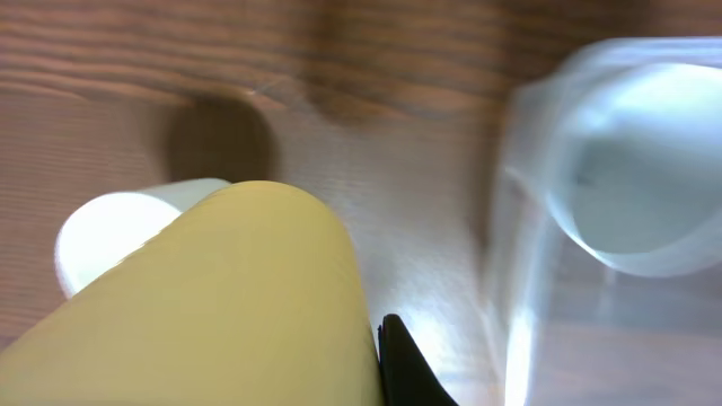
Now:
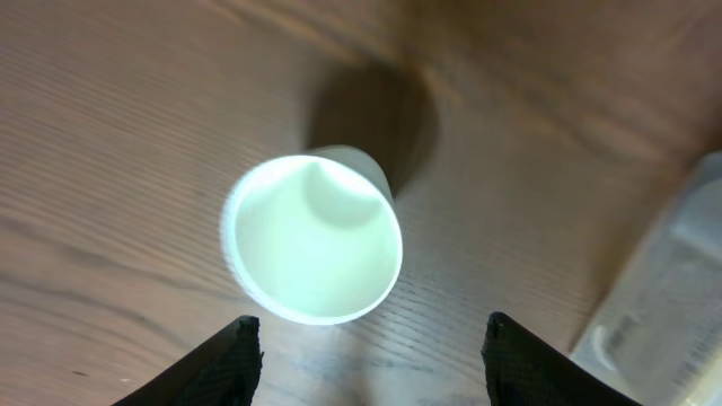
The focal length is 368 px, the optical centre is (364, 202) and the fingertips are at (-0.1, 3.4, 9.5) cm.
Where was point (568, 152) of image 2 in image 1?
[398, 124]
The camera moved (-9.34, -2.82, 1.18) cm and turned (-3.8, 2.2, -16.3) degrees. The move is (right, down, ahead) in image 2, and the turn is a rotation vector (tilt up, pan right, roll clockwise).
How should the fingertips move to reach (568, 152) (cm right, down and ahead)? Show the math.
Same point in image 1: (398, 124)
Lens distortion: small
With the camera's turn undone = (398, 124) rotated by (3.8, -2.2, 16.3) degrees = (409, 110)
Disparity in x = 409 - 568 = -159 px
Pixels from centre = 409 - 364 = 45 px
Depth = (focal length · move right - pixels from centre · move ahead) / disparity = (368 · (-9.34) - 45 · 1.18) / (-159) = (-3437.12 - 53.1) / (-159) = -3490.22 / (-159) = 22.0 cm
Right of the camera = (x - centre x) · depth / focal length = (568 - 364) · 22.0 / 368 = 12.2 cm
Down from the camera = (y - centre y) · depth / focal length = (152 - 202) · 22.0 / 368 = -3.0 cm
From the fingertips = (right, down, depth) - fingertips = (12.2, -3.0, 22.0) - (-0.1, 3.4, 9.5) = (12.3, -6.4, 12.5) cm
Between the fingers? no
